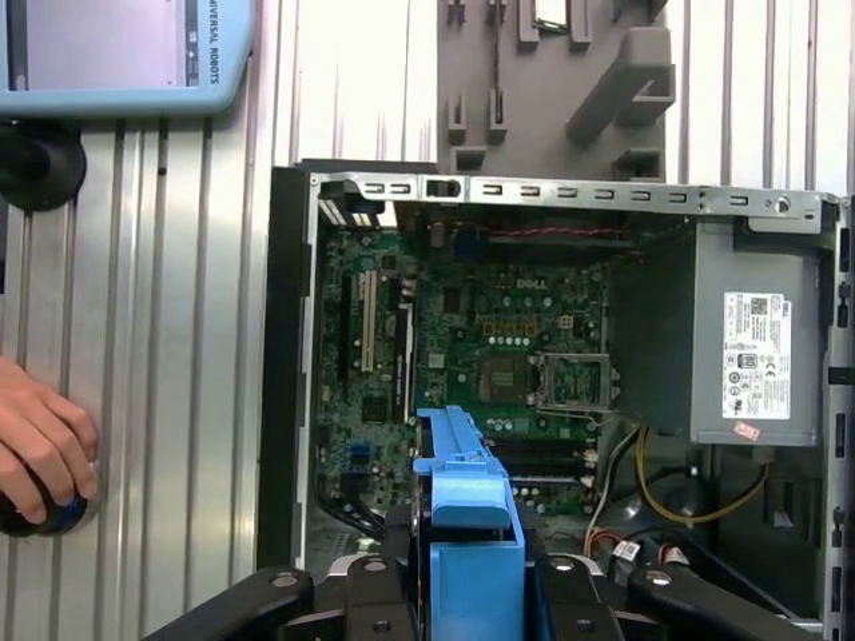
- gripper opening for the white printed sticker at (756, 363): 4.1 centimeters
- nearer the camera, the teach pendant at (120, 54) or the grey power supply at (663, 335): The grey power supply
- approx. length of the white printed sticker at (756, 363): 7.7 centimeters
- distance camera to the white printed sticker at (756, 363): 32.4 centimeters
